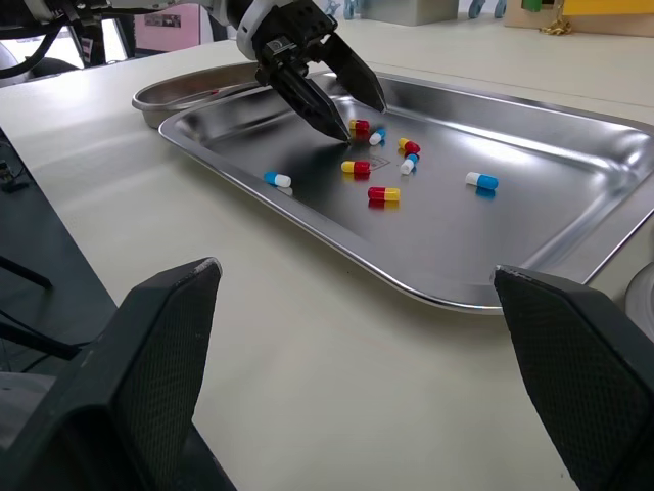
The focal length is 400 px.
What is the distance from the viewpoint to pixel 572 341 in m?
0.071

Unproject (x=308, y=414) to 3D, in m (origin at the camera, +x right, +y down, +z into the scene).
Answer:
(-0.007, 0.055, 0.132)

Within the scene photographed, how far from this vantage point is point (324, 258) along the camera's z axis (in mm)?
197

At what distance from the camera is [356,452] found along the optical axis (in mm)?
120

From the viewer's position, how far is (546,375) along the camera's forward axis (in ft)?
0.261

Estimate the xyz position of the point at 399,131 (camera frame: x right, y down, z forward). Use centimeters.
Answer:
(5.7, -9.4, 31.7)

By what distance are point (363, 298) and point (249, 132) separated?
22.4 centimetres

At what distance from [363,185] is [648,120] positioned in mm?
228

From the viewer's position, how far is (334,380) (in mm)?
141

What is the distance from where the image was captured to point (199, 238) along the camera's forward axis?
221 mm

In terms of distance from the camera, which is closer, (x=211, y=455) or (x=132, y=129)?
(x=211, y=455)

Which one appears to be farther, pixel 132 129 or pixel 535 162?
pixel 132 129

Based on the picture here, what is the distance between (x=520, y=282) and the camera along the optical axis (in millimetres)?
91

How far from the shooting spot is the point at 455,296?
0.440 ft

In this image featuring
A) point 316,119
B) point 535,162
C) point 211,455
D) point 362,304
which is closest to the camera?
point 211,455

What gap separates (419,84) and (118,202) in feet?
0.830

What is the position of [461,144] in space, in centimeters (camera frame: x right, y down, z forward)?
(9.7, -7.6, 28.8)

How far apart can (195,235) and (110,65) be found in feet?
1.913

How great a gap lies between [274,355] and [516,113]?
9.46 inches

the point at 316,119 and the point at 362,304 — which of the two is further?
the point at 316,119

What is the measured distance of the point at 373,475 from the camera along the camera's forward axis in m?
0.114

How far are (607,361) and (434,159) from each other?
229 millimetres

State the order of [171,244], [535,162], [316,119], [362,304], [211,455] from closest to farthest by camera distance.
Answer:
1. [211,455]
2. [362,304]
3. [171,244]
4. [535,162]
5. [316,119]
